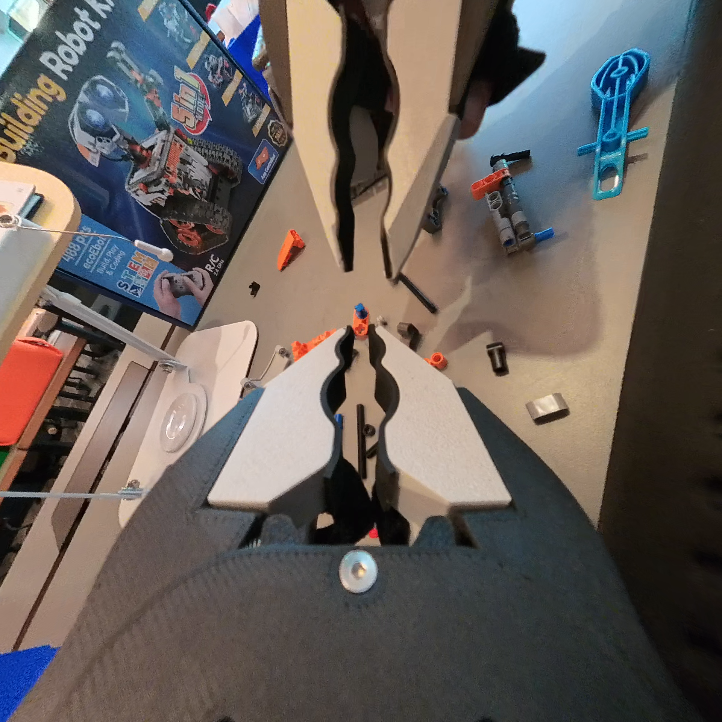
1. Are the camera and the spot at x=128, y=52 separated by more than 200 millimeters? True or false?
true
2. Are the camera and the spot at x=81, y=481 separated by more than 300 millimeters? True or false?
true
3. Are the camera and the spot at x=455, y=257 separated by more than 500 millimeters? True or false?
false
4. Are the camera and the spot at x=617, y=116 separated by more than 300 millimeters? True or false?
false
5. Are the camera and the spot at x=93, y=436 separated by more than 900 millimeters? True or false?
false
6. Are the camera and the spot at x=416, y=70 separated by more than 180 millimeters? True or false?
false
